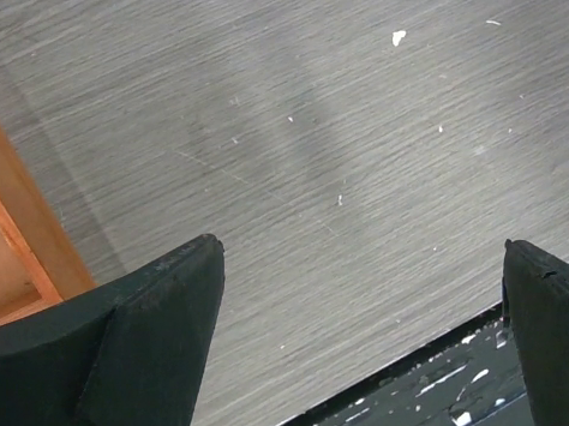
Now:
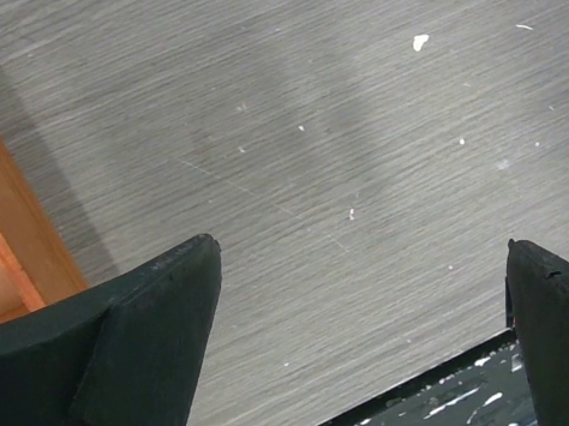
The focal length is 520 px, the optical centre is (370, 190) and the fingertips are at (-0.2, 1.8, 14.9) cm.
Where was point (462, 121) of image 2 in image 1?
[440, 110]
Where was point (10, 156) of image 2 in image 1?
[14, 150]
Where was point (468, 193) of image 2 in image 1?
[449, 178]
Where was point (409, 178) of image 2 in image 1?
[393, 164]
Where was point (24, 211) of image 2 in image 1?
[30, 201]
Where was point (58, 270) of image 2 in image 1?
[62, 256]
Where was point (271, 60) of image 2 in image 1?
[261, 56]
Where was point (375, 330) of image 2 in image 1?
[365, 311]
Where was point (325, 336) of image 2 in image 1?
[319, 318]
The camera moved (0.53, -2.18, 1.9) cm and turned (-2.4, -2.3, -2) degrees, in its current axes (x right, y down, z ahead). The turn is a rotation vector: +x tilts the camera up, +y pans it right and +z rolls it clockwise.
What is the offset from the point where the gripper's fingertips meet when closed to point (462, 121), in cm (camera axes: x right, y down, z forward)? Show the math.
Match in image 1: (440, 110)
Lens distortion: small
Without the rotation = (440, 110) rotated by (2.4, 2.3, 2) degrees = (465, 90)
Disparity in y = 90 - 121 = -31 px
Pixels from centre = 90 - 190 = -100 px
Depth = (focal length × move down - pixels from centre × move ahead) / disparity = (520 × (-2.18) - (-100) × 1.9) / (-31) = (-1133.6 - (-190)) / (-31) = -943.6 / (-31) = 30.4 cm
Right of the camera = (x - centre x) × depth / focal length = (462 - 370) × 30.4 / 520 = 5.4 cm
Down from the camera = (y - centre y) × depth / focal length = (121 - 190) × 30.4 / 520 = -4.0 cm
Offset = (right, down, depth) - fingertips = (5.4, -4.0, 30.4) - (-0.2, 1.8, 14.9) = (5.6, -5.8, 15.5) cm
Is that point where the fingertips would close? no
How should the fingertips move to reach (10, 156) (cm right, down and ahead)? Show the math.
Match in image 1: (14, 150)
Lens distortion: small
Without the rotation = (14, 150) rotated by (2.4, 2.3, 2) degrees = (44, 118)
Disparity in y = 118 - 156 = -38 px
Pixels from centre = 118 - 190 = -72 px
Depth = (focal length × move down - pixels from centre × move ahead) / disparity = (520 × (-2.18) - (-72) × 1.9) / (-38) = (-1133.6 - (-136.8)) / (-38) = -996.8 / (-38) = 26.2 cm
Right of the camera ≈ -18.4 cm
Down from the camera ≈ -1.7 cm
Offset = (right, down, depth) - fingertips = (-18.4, -1.7, 26.2) - (-0.2, 1.8, 14.9) = (-18.2, -3.5, 11.3) cm
Is that point where the fingertips would close? no
